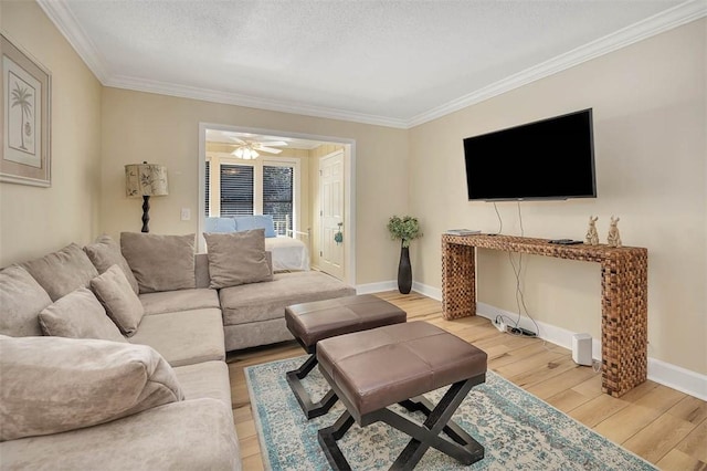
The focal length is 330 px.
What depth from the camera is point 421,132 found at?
4551mm

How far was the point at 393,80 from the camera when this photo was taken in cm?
329

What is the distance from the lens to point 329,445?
1605 mm

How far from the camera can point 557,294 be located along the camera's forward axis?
9.61ft

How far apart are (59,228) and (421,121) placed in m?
4.01

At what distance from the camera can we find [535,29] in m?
2.38

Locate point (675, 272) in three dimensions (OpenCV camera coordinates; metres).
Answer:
(2.16, 0.25, 2.21)

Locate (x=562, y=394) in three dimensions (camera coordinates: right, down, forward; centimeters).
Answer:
(136, 103, 214)

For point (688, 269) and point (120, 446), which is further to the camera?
point (688, 269)

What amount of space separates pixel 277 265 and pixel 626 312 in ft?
12.3

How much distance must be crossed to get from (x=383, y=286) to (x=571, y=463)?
328 cm

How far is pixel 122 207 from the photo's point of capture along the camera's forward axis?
11.0 ft

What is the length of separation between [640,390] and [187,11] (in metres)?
3.92

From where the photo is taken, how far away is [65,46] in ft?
7.73

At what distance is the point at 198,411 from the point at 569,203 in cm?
307

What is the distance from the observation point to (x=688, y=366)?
7.10 ft

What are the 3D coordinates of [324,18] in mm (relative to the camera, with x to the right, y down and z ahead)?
(-199, -1477, 2242)

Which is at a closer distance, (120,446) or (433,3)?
(120,446)

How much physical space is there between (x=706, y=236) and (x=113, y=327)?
11.4 ft

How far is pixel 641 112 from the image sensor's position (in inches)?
92.9

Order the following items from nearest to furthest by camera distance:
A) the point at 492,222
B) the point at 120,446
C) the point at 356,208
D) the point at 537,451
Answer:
the point at 120,446 → the point at 537,451 → the point at 492,222 → the point at 356,208

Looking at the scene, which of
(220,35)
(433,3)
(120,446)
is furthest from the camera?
(220,35)

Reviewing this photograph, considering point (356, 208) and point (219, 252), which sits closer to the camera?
point (219, 252)
